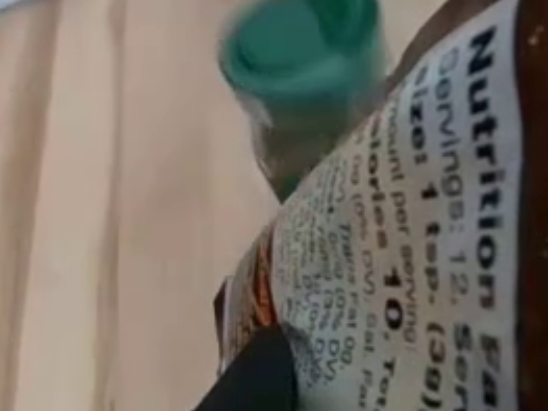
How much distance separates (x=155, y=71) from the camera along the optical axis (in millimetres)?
364

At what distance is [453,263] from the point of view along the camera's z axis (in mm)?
63

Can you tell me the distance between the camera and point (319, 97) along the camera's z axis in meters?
0.168

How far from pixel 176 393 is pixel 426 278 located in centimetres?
20.0

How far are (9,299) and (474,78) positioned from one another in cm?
28.5

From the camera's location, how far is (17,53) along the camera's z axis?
1.385ft

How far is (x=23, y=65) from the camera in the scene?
1.349 ft

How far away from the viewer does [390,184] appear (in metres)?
0.074

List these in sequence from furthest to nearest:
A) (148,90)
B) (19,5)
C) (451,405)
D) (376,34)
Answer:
(19,5) > (148,90) > (376,34) > (451,405)

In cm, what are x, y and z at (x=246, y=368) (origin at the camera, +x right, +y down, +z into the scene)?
(-0.4, 2.1, 8.8)

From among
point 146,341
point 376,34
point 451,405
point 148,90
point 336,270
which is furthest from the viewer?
point 148,90

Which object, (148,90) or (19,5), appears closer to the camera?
(148,90)

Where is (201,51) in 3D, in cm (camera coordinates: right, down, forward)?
(-3.9, -8.1, 36.1)

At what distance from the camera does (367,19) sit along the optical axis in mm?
171

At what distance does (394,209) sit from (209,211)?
22.6 cm

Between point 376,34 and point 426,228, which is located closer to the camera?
point 426,228

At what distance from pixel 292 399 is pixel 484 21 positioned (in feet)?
0.150

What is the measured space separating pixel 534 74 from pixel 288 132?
126mm

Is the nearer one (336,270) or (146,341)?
(336,270)

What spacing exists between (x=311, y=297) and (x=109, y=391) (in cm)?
19.3

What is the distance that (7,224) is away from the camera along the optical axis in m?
0.335

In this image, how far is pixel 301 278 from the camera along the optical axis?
0.094 m

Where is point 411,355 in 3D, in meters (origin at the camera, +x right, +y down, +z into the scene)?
(0.014, 0.015, 0.067)
